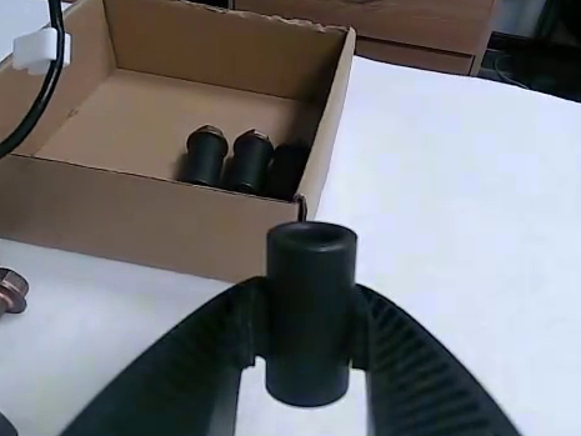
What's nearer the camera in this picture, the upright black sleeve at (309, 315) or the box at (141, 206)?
the upright black sleeve
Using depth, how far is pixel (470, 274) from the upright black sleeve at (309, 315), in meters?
0.166 metres
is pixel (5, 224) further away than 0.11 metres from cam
yes
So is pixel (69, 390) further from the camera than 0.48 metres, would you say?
no
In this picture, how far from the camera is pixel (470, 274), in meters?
0.266 metres
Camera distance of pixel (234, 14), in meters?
0.333 metres
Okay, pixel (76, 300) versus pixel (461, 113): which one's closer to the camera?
pixel (76, 300)
